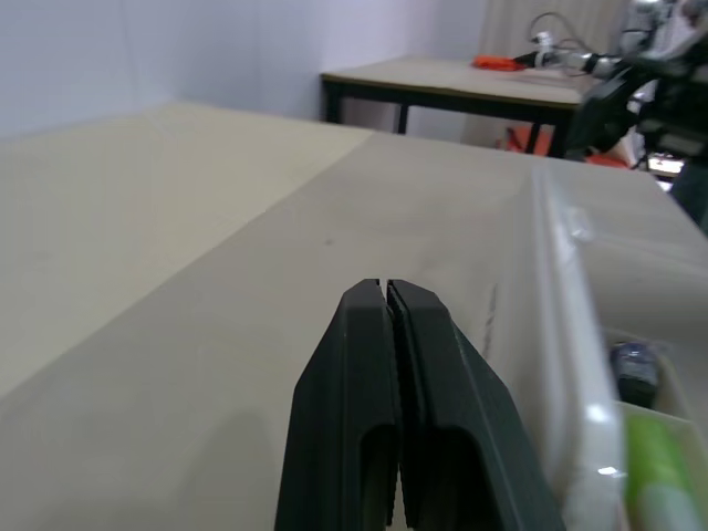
### what is distance of the surface at 364,288 to the camera
(Unit: m) Round it.
0.09 m

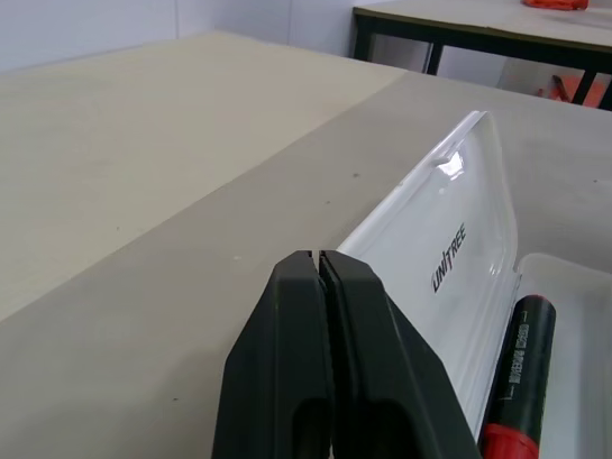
### what is distance of the surface at 553,432 to the camera
(Unit: m) Round it.
0.17 m

